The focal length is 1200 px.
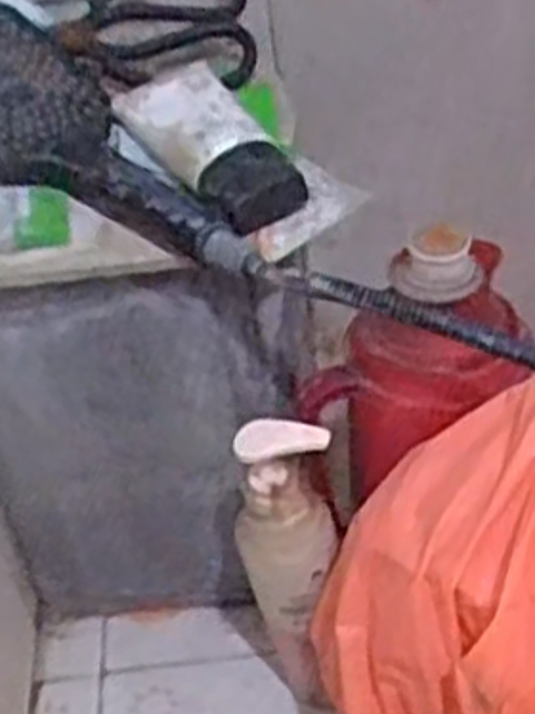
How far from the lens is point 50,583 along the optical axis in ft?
3.05

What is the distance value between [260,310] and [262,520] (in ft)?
0.44

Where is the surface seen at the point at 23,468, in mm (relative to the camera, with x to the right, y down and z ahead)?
(-166, 79, 848)

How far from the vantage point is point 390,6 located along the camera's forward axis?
2.938 ft

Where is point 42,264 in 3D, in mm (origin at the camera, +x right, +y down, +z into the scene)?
(-126, -51, 716)

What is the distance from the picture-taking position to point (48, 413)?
2.642ft

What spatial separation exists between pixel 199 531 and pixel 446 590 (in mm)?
325

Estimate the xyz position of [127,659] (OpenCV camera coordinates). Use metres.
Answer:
(-0.108, 0.231, 0.912)

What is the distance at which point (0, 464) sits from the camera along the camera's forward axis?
84.8 cm

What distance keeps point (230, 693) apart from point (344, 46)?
0.49 meters

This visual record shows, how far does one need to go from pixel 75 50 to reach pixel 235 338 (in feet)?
0.72

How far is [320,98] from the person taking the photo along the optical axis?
3.134 feet

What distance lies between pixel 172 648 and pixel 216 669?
4.2 centimetres

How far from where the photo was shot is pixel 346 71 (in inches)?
36.90

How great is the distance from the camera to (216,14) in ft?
2.79

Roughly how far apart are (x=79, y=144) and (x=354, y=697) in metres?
0.37

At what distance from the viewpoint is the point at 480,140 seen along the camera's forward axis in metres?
0.96

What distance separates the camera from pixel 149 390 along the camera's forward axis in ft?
2.61
